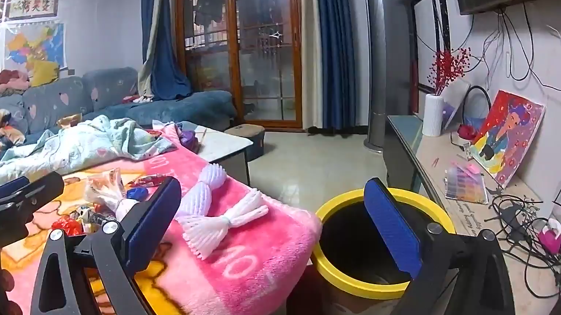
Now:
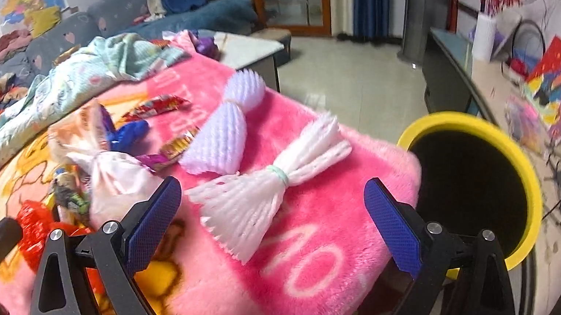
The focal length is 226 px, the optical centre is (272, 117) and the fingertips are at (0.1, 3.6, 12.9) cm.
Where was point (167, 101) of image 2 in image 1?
[161, 178]
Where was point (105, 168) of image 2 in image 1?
[128, 207]
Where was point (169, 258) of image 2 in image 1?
[160, 259]
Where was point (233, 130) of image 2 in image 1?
[203, 198]
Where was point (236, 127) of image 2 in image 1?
[205, 196]
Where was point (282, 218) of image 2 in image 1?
[226, 242]
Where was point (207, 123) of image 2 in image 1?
[187, 193]
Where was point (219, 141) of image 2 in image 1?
[194, 202]
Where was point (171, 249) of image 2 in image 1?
[162, 255]
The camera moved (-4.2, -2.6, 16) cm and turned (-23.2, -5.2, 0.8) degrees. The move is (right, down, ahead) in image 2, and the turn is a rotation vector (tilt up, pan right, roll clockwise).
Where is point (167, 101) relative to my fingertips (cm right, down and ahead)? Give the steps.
Same point in image 1: (161, 178)
Lens distortion: too large to triangulate
Depth by eye ≈ 29.5 cm
Right of the camera ≈ -15.1 cm
Down from the camera ≈ -2.3 cm
Offset = (right, down, depth) - fingertips = (-15.1, -2.3, 29.5) - (0.1, 3.6, 12.9) = (-15.2, -5.9, 16.6) cm
Between the fingers? no
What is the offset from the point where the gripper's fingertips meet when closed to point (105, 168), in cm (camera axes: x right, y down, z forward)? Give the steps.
Same point in image 1: (128, 207)
Lens distortion: too large to triangulate
Depth by eye ≈ 14.6 cm
Right of the camera ≈ -13.9 cm
Down from the camera ≈ 4.2 cm
Offset = (right, down, depth) - fingertips = (-13.9, 4.2, 14.6) - (0.1, 3.6, 12.9) = (-14.0, 0.6, 1.7) cm
Between the fingers? no
